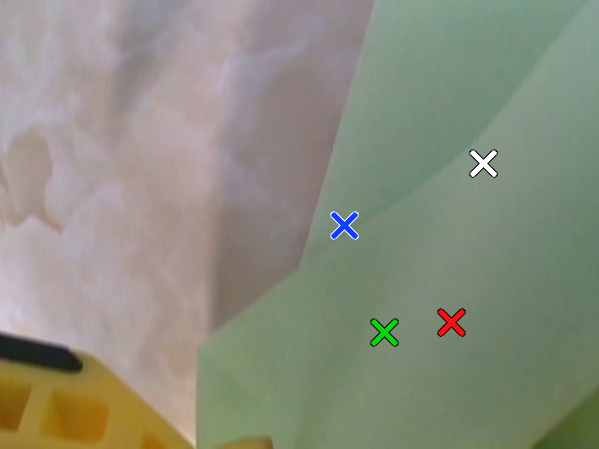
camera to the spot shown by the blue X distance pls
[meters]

0.101 metres.

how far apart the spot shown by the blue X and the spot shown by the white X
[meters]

0.028 metres.

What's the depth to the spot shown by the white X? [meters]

0.081 metres.

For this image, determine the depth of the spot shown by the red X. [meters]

0.082 metres.

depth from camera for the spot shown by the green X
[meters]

0.094 metres.

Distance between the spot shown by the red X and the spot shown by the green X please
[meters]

0.014 metres.

